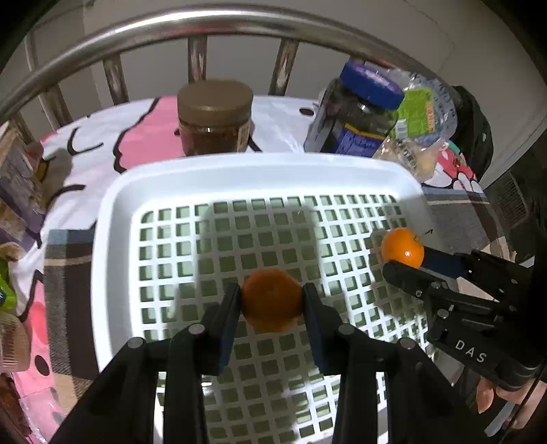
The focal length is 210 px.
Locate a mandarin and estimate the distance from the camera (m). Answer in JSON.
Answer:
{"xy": [272, 301], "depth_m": 0.101}

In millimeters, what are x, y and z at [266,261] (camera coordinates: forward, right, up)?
(155, -3, -19)

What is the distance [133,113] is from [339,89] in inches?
10.51

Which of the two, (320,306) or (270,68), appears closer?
(320,306)

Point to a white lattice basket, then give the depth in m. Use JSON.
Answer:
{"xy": [239, 170], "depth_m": 0.158}

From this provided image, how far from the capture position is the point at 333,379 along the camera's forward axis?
0.410ft

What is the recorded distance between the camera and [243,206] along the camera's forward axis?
17.0 centimetres

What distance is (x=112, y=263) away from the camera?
0.114m

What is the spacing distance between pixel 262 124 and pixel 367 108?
141mm

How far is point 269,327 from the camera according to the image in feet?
0.331

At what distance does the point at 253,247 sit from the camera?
0.517 feet

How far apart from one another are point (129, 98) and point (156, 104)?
9.6cm

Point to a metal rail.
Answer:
[239,24]

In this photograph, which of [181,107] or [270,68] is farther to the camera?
[270,68]

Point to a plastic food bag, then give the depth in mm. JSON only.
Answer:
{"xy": [420, 129], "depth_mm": 188}

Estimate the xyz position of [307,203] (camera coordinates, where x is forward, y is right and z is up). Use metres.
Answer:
(0.183, 0.033, 0.028)

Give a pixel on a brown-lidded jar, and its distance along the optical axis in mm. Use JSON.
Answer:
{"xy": [214, 115], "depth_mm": 148}

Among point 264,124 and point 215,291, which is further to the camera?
point 264,124

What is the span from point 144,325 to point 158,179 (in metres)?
0.110

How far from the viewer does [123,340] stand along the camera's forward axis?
102mm

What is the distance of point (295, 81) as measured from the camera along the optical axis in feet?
0.988

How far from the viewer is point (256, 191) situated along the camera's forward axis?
0.576ft

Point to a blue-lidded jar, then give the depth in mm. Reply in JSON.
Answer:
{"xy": [355, 109], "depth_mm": 146}
